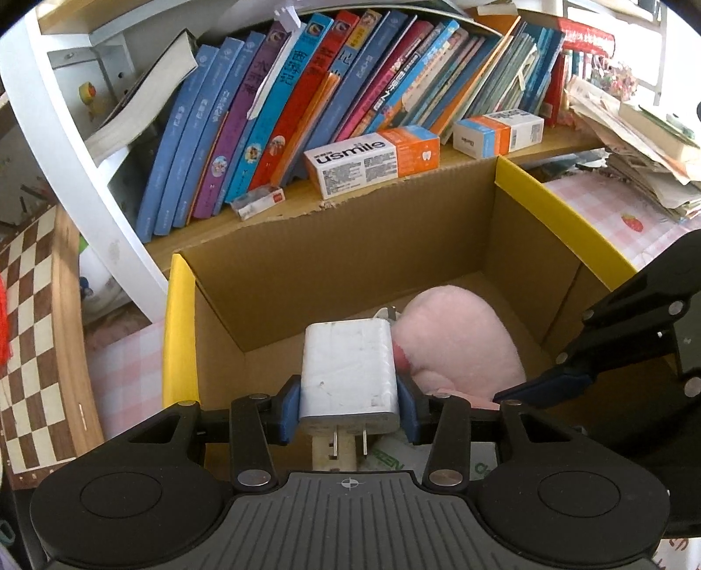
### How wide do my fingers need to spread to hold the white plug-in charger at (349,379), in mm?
40 mm

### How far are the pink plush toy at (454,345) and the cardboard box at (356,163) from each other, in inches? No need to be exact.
9 in

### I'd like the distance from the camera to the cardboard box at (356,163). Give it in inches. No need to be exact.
12 in

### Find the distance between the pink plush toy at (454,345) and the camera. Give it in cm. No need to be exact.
16 cm

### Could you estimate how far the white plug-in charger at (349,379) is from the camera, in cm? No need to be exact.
13 cm

